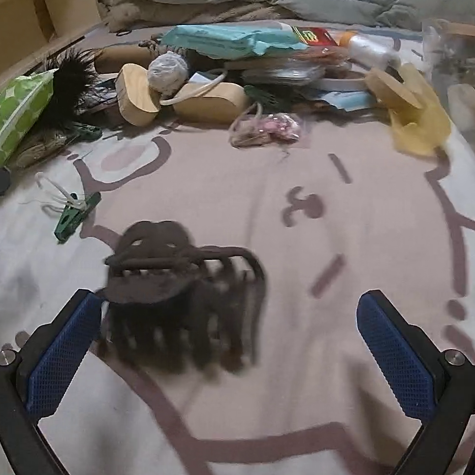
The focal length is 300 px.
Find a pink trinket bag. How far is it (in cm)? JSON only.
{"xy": [268, 128], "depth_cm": 26.6}
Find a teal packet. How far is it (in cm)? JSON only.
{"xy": [223, 39], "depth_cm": 27.1}
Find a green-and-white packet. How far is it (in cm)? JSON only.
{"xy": [12, 118], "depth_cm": 24.1}
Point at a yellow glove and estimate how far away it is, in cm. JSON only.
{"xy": [420, 113], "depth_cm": 23.9}
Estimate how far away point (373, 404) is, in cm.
10.4
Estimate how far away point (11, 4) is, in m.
0.700
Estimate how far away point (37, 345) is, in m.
0.069
